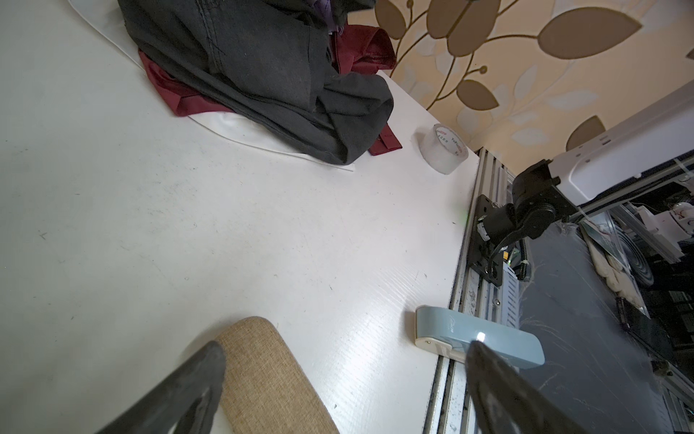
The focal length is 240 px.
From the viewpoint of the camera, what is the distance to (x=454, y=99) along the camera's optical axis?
653mm

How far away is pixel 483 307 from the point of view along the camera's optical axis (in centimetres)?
38.0

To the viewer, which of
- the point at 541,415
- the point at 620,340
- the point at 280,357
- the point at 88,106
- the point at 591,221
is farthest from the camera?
the point at 591,221

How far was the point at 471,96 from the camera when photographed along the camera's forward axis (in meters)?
0.631

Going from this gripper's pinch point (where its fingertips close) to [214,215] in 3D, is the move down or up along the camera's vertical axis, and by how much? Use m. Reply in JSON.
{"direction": "up", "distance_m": 0.052}

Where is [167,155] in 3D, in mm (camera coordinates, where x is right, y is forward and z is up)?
(-208, 280, 66)

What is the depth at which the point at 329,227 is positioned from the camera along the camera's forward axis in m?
0.331

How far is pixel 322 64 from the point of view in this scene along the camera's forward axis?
1.133ft

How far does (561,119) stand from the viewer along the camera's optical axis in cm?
57.5

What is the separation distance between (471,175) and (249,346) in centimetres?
56.5

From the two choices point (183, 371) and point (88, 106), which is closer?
point (183, 371)

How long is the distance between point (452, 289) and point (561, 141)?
1.679 feet

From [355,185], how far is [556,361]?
42.4 cm

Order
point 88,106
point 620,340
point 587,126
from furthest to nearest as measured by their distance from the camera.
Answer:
point 587,126, point 620,340, point 88,106

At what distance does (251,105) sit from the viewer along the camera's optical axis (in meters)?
0.336

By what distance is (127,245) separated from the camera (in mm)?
225

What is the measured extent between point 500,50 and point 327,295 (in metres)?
0.644

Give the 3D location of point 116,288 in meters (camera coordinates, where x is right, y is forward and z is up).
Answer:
(-0.196, 0.207, -0.058)

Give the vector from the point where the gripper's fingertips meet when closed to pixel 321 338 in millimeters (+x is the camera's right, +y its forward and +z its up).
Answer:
(-27, 165, -71)

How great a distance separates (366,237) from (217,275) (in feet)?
0.634

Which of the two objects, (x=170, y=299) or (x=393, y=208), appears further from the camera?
(x=393, y=208)

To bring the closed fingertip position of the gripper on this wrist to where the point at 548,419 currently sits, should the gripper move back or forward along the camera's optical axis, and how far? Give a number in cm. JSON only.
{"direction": "back", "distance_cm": 3.5}

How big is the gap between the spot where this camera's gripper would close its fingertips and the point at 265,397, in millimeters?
135

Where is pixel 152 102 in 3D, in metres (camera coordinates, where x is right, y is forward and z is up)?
(-0.245, 0.305, 0.134)

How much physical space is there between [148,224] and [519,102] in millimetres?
761

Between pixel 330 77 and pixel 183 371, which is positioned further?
pixel 330 77

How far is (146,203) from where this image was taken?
248 millimetres
